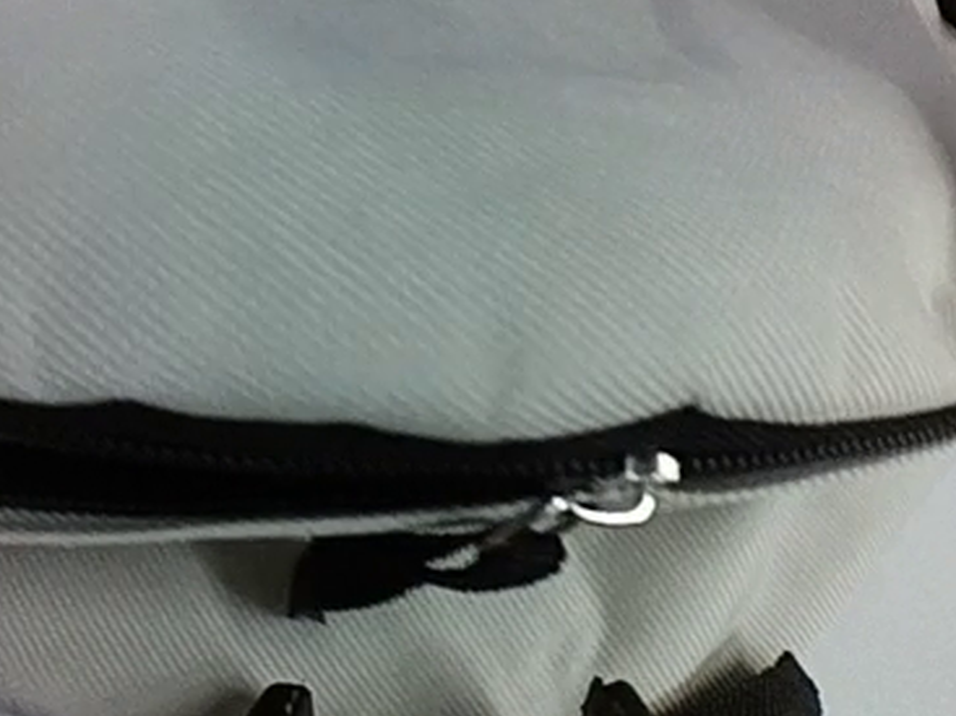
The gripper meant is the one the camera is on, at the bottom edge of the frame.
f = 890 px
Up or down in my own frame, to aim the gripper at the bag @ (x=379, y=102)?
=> up
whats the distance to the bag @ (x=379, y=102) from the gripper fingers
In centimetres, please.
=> 6.9
